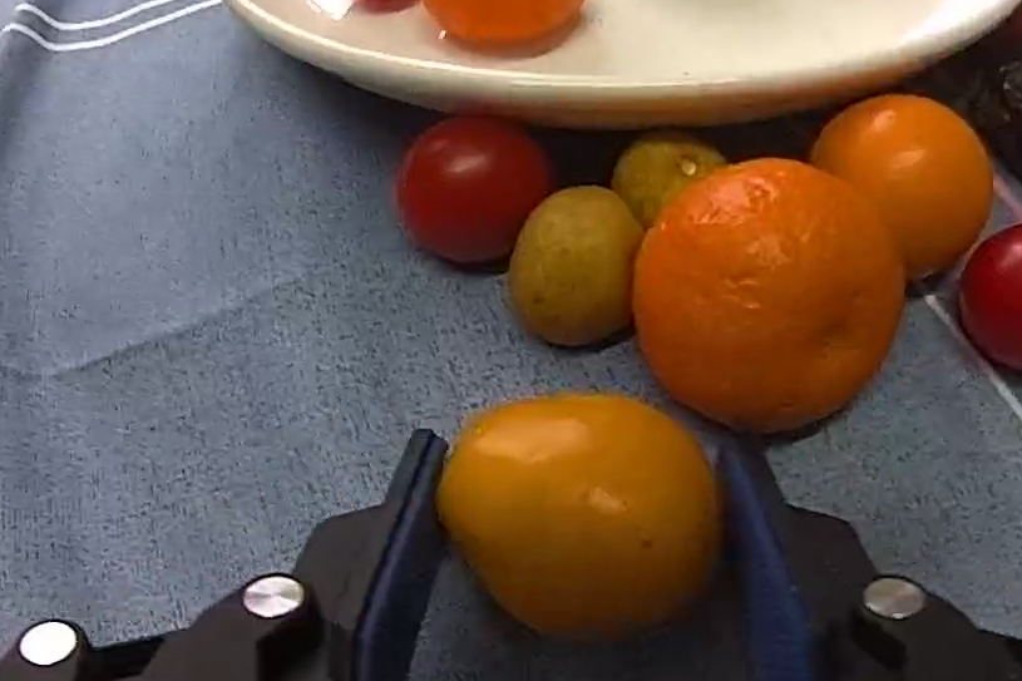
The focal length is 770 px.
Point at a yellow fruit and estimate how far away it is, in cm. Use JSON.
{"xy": [581, 503], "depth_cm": 9.6}
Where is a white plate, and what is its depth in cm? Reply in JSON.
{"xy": [796, 23], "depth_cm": 19.3}
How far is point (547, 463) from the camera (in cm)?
9.9
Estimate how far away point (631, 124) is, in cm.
14.6
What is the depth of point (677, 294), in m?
0.11
